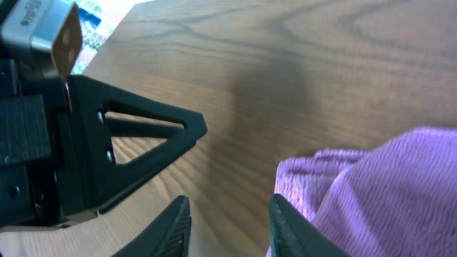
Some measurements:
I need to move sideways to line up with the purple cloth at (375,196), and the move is 3.3 in to the right.
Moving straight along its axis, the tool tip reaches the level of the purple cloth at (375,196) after 1.2 in.
